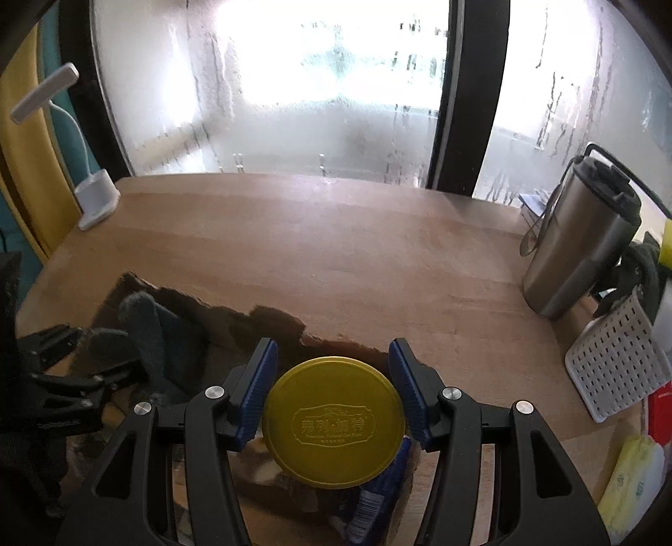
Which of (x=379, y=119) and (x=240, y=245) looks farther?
(x=379, y=119)

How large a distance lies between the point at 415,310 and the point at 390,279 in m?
0.04

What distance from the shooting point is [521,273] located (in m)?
0.26

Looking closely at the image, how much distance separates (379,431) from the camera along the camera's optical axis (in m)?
0.09

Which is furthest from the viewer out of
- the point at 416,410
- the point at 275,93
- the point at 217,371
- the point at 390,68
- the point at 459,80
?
the point at 275,93

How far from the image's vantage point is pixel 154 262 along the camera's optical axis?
0.28 meters

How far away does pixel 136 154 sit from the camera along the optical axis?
479 millimetres

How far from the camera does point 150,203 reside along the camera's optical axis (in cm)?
37.3

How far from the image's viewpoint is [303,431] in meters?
0.09

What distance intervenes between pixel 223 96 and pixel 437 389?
20.13 inches

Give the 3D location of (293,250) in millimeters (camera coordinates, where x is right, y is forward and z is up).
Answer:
(-44, 292, 28)

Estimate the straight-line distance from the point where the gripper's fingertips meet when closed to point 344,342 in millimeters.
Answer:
14

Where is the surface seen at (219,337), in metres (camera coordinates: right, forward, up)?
(-0.087, 0.183, -0.049)

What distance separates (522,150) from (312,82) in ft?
1.15

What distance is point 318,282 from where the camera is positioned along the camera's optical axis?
261 mm

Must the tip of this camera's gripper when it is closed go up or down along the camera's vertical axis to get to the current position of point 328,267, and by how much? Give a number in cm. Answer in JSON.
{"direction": "up", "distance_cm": 4.4}

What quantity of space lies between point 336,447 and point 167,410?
65 millimetres

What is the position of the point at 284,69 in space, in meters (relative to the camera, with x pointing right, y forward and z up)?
(-0.075, 0.313, 0.325)

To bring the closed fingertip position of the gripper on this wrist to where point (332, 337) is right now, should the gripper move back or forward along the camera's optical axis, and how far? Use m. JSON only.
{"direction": "forward", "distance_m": 0.093}

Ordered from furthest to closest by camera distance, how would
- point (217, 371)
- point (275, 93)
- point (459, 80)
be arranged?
point (275, 93) > point (459, 80) > point (217, 371)

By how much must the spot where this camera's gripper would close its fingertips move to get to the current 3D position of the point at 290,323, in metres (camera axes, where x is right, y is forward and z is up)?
(-0.026, 0.018, 0.008)

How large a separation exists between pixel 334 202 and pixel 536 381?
329 millimetres

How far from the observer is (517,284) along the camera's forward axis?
0.819 ft

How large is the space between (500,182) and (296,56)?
386mm

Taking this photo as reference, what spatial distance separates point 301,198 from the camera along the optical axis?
1.169ft

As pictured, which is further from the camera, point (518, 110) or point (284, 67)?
point (284, 67)

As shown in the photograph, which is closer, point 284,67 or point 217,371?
point 217,371
